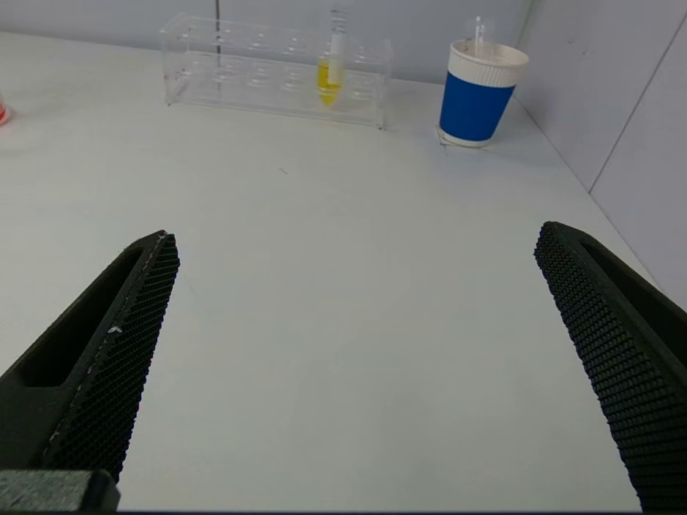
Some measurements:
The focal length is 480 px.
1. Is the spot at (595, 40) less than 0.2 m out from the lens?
no
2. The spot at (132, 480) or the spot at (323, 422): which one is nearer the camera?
the spot at (132, 480)
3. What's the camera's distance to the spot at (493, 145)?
0.527 m
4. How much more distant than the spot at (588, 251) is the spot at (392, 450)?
0.117 m
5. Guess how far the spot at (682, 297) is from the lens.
0.345 m
